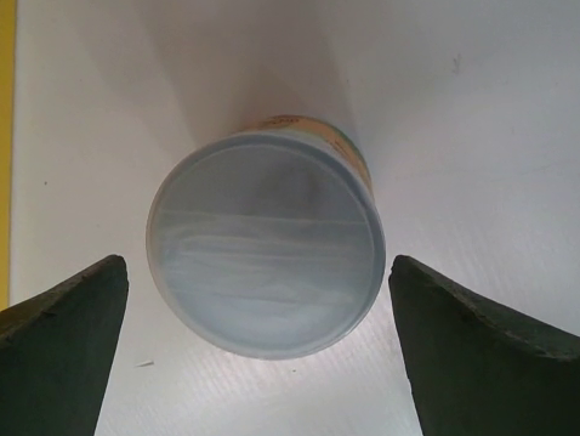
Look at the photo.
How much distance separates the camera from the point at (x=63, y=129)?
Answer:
233 millimetres
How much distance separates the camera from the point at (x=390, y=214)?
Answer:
225 millimetres
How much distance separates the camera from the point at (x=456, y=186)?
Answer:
218 millimetres
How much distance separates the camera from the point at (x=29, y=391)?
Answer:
84 millimetres
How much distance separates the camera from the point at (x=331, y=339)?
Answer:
155 millimetres
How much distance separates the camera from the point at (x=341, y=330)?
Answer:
153 millimetres
